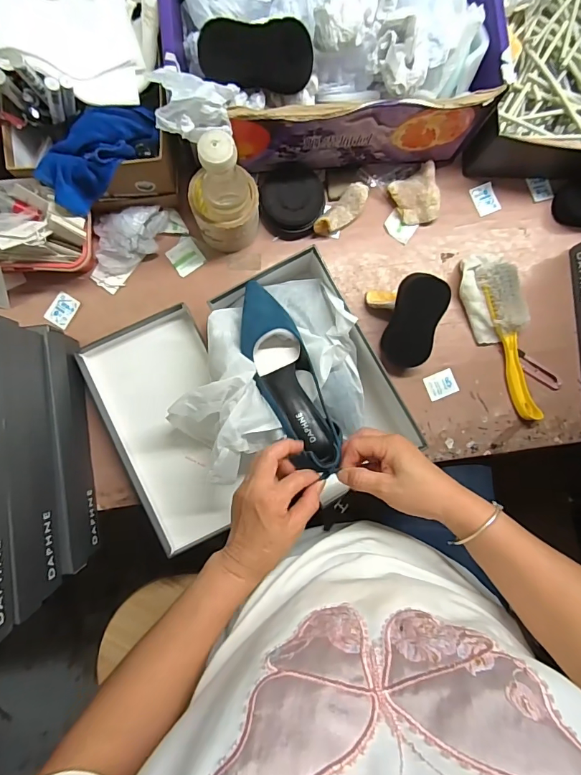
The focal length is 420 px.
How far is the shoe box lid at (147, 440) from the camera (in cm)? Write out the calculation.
Opposite edges: (128, 327), (221, 531)
Physical span across the line of sight ≈ 31.3 cm
Span in the image = √((221 − 128)² + (531 − 327)²) = 224 px
Distance from the camera = focal length × physical span ÷ span in the image = 420 × 31.3 ÷ 224 = 58.7 cm
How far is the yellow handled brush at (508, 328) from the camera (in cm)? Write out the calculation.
Opposite edges: (493, 263), (534, 422)
Physical span across the line of sight ≈ 24.0 cm
Span in the image = √((534 − 493)² + (422 − 263)²) = 164 px
Distance from the camera = focal length × physical span ÷ span in the image = 420 × 24.0 ÷ 164 = 61.5 cm
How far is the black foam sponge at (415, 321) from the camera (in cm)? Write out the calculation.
Opposite edges: (430, 274), (394, 369)
Physical span across the line of sight ≈ 14.0 cm
Span in the image = √((430 − 394)² + (369 − 274)²) = 102 px
Distance from the camera = focal length × physical span ÷ span in the image = 420 × 14.0 ÷ 102 = 57.6 cm
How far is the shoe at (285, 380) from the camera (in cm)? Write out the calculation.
Opposite edges: (246, 285), (330, 474)
Physical span across the line of sight ≈ 24.7 cm
Span in the image = √((330 − 246)² + (474 − 285)²) = 207 px
Distance from the camera = focal length × physical span ÷ span in the image = 420 × 24.7 ÷ 207 = 50.1 cm
